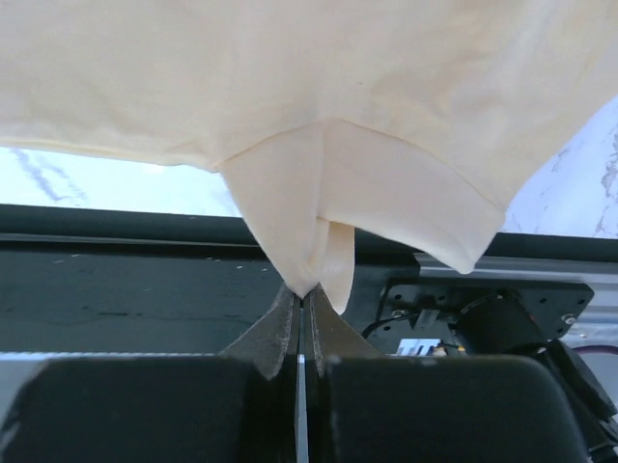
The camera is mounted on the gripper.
> The surface at (41, 227) to the surface at (387, 182), how far? Answer in a sentence.
The distance separating the surface at (41, 227) and the surface at (387, 182) is roughly 0.252 meters.
> Compare the surface at (262, 285) with the surface at (544, 120): which one is closer to the camera? Answer in a sentence.
Of the two, the surface at (262, 285) and the surface at (544, 120), the one nearest the camera is the surface at (544, 120).
> Which has the larger distance to the camera, the surface at (41, 227) or the surface at (476, 299)? Answer in a sentence.
Seen from the camera, of the surface at (41, 227) and the surface at (476, 299) the further one is the surface at (476, 299).
> What is the depth value of the surface at (387, 182)? Answer in a sentence.
From where the picture was taken, the surface at (387, 182) is about 0.254 meters away.
> What's the depth of the surface at (366, 283) in this frame? Answer in a sentence.
Looking through the camera, the surface at (366, 283) is about 0.325 meters away.
> What's the range from the camera to the surface at (213, 273)? Answer in a sentence.
Along the camera's viewing axis, the surface at (213, 273) is 0.306 meters out.
